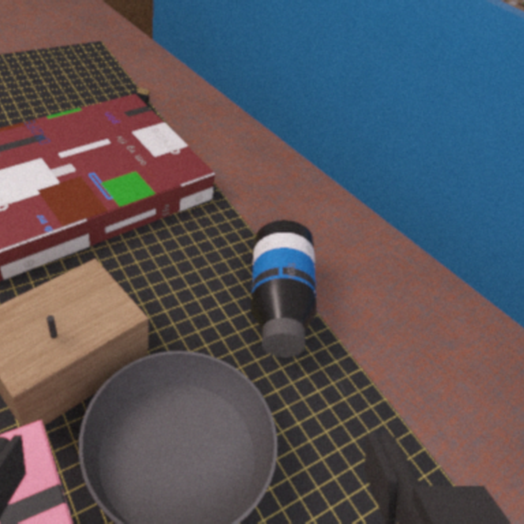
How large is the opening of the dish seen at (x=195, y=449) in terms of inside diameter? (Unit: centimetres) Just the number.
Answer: 11.2
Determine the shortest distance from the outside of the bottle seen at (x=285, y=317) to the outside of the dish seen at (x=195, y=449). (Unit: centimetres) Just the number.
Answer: 3.3
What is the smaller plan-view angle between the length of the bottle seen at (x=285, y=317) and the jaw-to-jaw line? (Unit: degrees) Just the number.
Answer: 86
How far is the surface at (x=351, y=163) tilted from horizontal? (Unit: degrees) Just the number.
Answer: 90
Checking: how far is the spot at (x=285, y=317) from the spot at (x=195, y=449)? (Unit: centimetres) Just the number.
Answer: 10.6
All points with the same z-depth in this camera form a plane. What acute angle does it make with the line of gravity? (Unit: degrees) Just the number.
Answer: 47
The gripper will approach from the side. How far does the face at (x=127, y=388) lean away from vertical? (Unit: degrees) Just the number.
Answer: 19
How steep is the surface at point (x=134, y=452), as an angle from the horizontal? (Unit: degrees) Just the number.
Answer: 0
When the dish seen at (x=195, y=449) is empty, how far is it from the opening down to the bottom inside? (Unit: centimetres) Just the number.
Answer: 2.7
